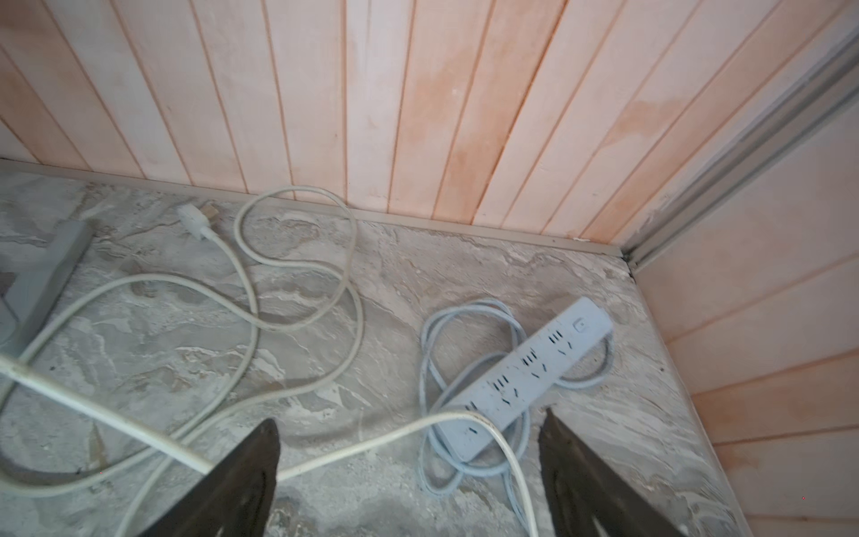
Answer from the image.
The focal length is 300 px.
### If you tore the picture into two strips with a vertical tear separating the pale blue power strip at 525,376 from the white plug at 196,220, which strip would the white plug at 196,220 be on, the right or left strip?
Left.

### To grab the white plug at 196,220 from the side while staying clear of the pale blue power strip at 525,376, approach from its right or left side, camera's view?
Left.

